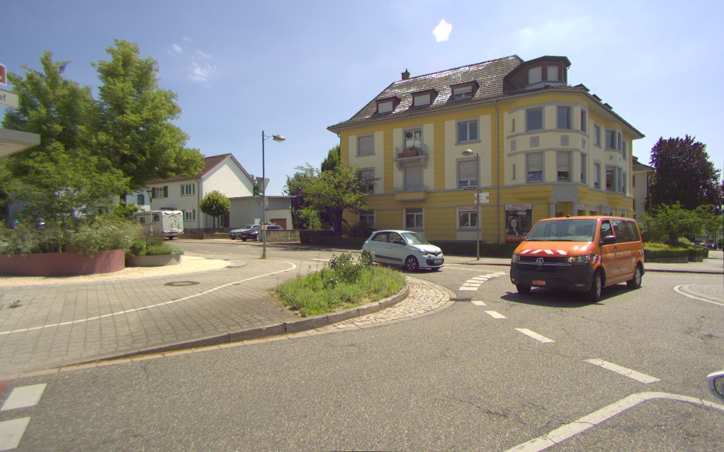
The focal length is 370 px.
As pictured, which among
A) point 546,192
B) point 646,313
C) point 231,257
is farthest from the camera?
point 546,192

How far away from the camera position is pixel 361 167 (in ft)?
111

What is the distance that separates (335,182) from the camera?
94.5ft

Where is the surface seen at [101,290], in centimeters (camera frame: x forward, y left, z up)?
(754, 536, -121)

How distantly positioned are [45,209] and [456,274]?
12.5m

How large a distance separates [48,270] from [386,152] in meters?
26.0

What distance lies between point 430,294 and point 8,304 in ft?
26.0

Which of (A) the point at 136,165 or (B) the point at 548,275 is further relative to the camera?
(A) the point at 136,165

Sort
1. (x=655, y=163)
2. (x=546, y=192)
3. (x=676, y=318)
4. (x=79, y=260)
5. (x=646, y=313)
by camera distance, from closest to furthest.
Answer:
(x=676, y=318)
(x=646, y=313)
(x=79, y=260)
(x=546, y=192)
(x=655, y=163)

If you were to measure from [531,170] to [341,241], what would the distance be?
1803 cm

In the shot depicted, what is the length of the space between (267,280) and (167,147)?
17617 millimetres

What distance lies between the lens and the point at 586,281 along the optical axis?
27.3 feet

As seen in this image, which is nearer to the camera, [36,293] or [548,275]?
[36,293]

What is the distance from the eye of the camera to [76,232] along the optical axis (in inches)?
383

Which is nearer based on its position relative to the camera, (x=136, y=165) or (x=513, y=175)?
(x=136, y=165)

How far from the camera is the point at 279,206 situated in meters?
41.6

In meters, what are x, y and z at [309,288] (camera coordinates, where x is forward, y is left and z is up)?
(7.34, 1.09, -1.14)

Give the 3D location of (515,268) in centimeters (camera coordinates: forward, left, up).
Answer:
(929, -377, -96)

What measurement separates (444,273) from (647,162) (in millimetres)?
50265

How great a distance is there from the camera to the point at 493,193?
28.0m

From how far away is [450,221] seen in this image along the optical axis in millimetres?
29677

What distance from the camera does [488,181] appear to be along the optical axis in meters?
28.3

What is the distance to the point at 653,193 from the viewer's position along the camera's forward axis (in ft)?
150
